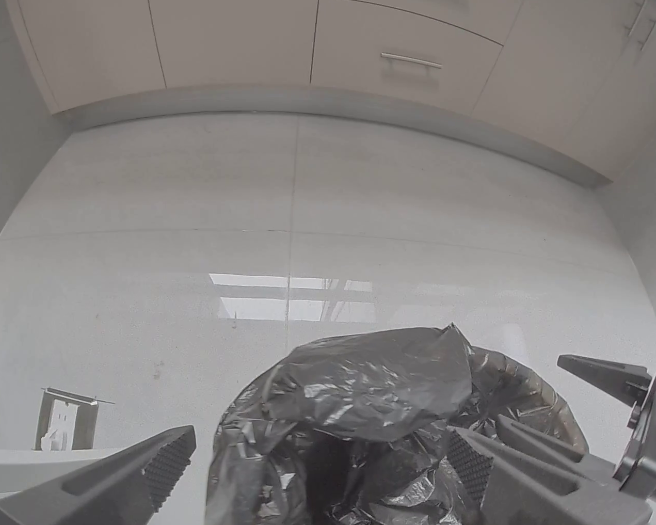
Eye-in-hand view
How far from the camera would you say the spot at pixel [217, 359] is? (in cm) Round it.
34 centimeters
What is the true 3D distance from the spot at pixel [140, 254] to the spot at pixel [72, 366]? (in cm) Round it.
23 centimeters
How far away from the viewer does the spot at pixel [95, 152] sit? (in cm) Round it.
58 centimeters
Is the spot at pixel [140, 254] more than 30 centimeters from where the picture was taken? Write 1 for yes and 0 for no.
1
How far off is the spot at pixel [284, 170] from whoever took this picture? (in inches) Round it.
23 inches
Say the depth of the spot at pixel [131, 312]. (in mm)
362 millimeters
